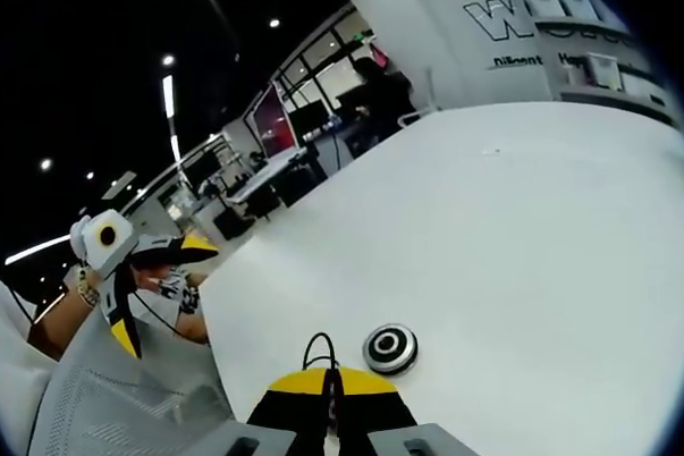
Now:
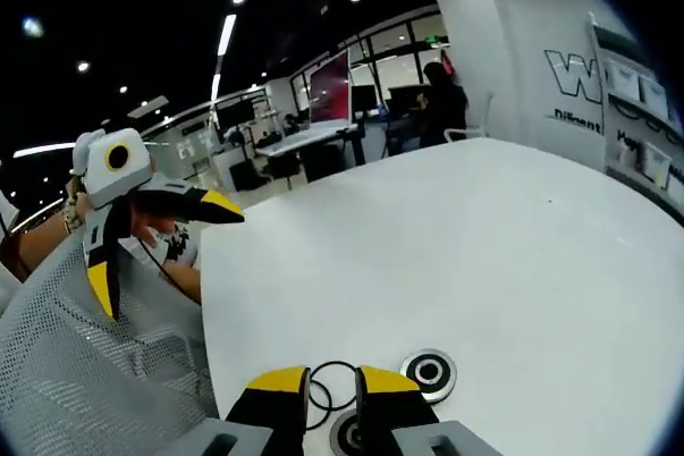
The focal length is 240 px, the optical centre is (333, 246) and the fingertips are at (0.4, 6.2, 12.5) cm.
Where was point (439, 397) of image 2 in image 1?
[398, 364]
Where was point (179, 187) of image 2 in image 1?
[163, 242]
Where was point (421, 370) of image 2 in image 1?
[379, 343]
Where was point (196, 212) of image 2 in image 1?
[182, 258]
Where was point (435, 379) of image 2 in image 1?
[392, 348]
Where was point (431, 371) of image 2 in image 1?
[388, 342]
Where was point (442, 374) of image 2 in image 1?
[399, 343]
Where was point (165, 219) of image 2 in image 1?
[161, 269]
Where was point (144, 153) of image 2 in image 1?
[127, 226]
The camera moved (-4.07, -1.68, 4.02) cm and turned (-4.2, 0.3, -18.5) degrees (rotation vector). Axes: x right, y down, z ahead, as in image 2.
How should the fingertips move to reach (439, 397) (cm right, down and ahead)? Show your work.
Same point in image 1: (398, 364)
Lens distortion: too large to triangulate
Depth: about 12.2 cm
Right of the camera: about 6.9 cm
Down from the camera: about 9.8 cm
From the fingertips = (right, down, depth) - fingertips = (6.9, 9.8, 12.2) - (0.4, 6.2, 12.5) = (6.5, 3.6, -0.3) cm
Is that point where the fingertips would close? no
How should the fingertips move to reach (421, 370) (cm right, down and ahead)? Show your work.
Same point in image 1: (379, 343)
Lens distortion: too large to triangulate
Depth: about 14.0 cm
Right of the camera: about 6.0 cm
Down from the camera: about 8.5 cm
From the fingertips = (right, down, depth) - fingertips = (6.0, 8.5, 14.0) - (0.4, 6.2, 12.5) = (5.6, 2.3, 1.5) cm
Is that point where the fingertips would close? no
